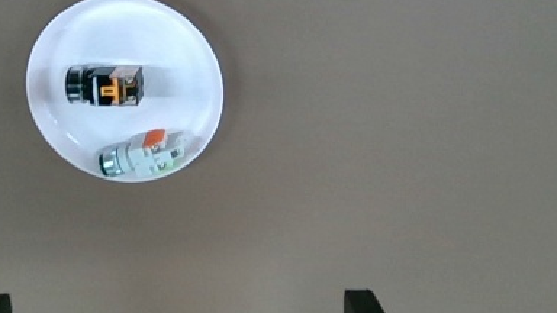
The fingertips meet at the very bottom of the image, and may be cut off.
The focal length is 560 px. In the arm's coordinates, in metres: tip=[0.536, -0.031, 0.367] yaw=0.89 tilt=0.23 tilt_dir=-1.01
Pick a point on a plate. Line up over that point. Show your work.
Plate: at (113, 29)
Spot straight below the gripper: (228, 30)
Offset right in the picture ≈ -0.105 m
Offset up in the picture ≈ 0.002 m
Picture right, in the arm's axes = (cos(yaw), sin(yaw)) = (cos(0.89), sin(0.89)) = (0.629, 0.777)
Picture up, in the arm's axes = (-sin(yaw), cos(yaw)) = (-0.777, 0.629)
Move = offset right × picture right + offset up × picture up = -0.105 × (0.629, 0.777) + 0.002 × (-0.777, 0.629) = (-0.068, -0.080) m
Goal = tip + move = (0.536, -0.031) + (-0.068, -0.080) = (0.468, -0.111) m
Distance to move = √((-0.068)² + (-0.080)²) = 0.105 m
Already lined up (within 0.02 m)? 0.105 ≥ 0.02, so no
